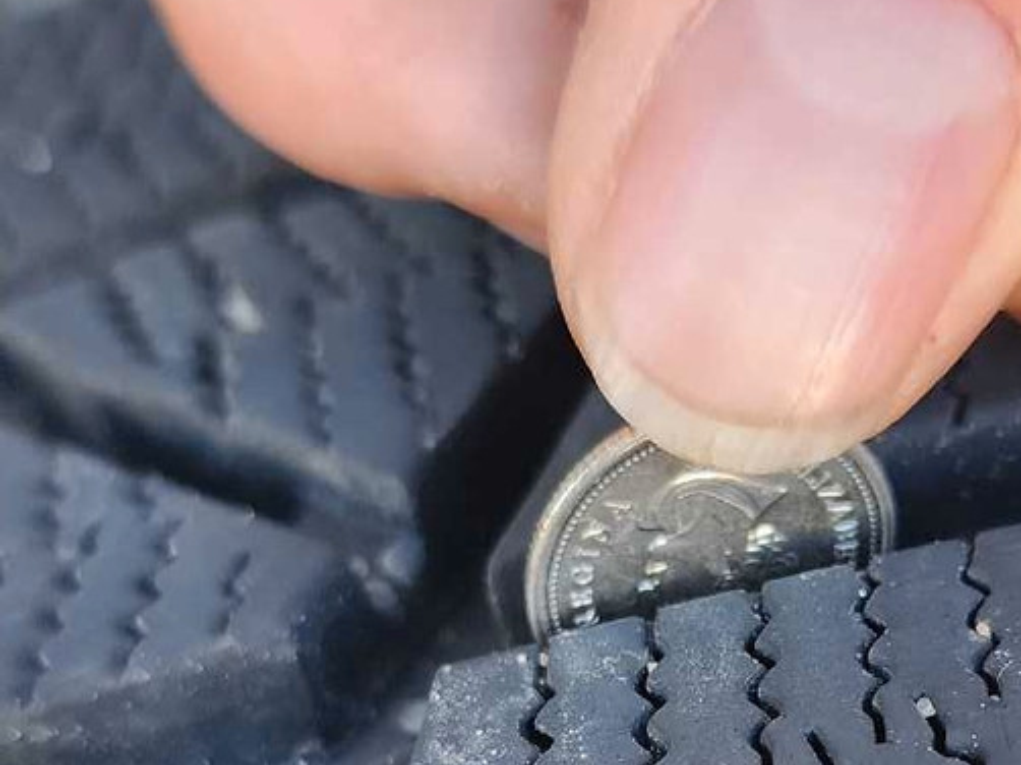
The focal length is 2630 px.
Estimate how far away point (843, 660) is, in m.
0.115
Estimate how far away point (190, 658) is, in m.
0.126
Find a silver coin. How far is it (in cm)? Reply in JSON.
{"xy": [692, 530], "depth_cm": 12.6}
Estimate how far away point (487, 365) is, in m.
0.141
